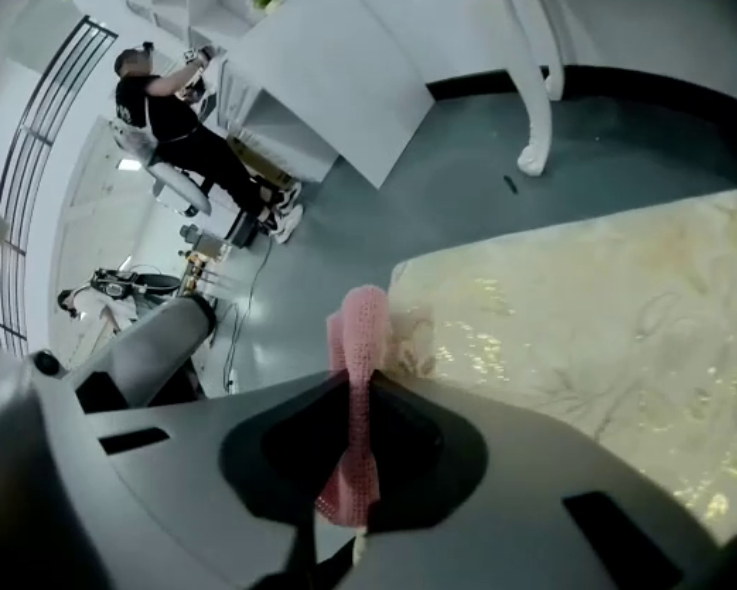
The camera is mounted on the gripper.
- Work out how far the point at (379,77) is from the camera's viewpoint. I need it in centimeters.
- I'd say 57.9 cm.
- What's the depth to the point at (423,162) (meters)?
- The depth is 0.721 m.
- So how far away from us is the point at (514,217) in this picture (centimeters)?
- The point at (514,217) sits about 47.0 cm away.
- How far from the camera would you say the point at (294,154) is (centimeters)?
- Close to 106.7 cm.
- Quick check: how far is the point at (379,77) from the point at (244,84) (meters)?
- I get 0.518 m.
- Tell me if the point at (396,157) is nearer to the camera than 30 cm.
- No
